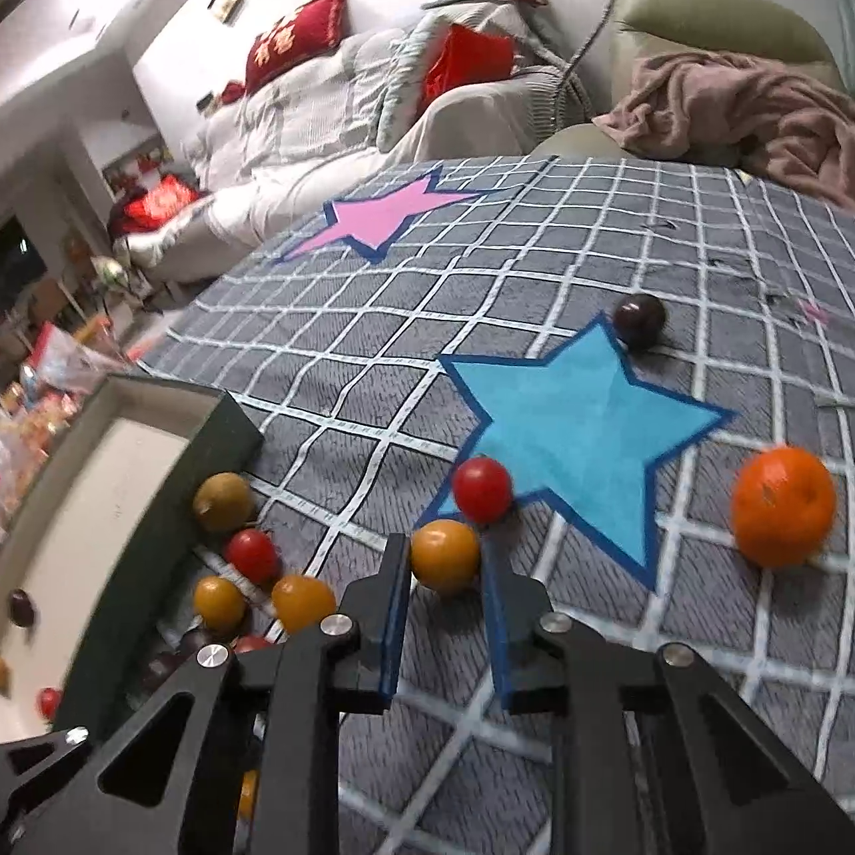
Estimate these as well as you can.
Sliding the grey checked cloth near (717,254) over to the orange near (784,501) would move it in the image in this vertical direction: down.
If the robot picked up the orange near (784,501), it would carry it to the red tomato near (480,480) by moving it to the left in the frame.
To be horizontally centred in the photo, the grey checked cloth near (717,254) would need to move left.
Judged by distance to the camera, the orange near (784,501) versus the red tomato near (480,480) is closer.
